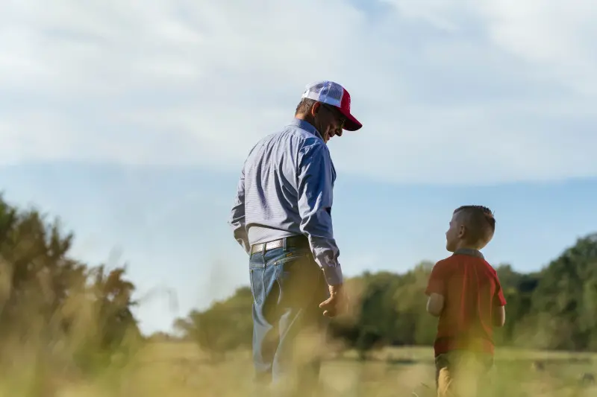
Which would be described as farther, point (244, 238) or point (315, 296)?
point (244, 238)

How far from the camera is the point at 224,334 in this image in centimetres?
298

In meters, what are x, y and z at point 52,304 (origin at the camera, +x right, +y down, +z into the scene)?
(-1.36, 0.59, 4.31)

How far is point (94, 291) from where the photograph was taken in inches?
120

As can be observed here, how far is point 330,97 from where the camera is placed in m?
5.02

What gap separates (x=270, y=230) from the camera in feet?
15.9

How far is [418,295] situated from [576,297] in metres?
25.7

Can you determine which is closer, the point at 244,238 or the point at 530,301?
the point at 244,238

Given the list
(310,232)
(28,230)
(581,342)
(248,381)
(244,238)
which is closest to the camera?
(248,381)

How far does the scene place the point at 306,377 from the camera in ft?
8.41

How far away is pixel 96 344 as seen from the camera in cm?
276

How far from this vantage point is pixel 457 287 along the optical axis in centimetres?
479

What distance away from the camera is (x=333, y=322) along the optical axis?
15.5 feet

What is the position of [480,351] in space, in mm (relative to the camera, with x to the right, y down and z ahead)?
(1114, 939, 4746)

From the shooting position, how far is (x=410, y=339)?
1188 cm

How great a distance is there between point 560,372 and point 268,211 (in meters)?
2.61

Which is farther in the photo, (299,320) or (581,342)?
(581,342)

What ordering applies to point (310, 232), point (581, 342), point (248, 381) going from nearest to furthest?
point (248, 381)
point (310, 232)
point (581, 342)

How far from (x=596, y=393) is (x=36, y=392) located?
70.8 inches

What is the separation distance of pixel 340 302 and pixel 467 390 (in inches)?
79.5

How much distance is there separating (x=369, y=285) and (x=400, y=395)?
103 centimetres

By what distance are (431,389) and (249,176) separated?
291cm

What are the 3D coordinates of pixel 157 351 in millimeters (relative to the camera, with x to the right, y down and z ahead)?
(-500, 543, 2746)
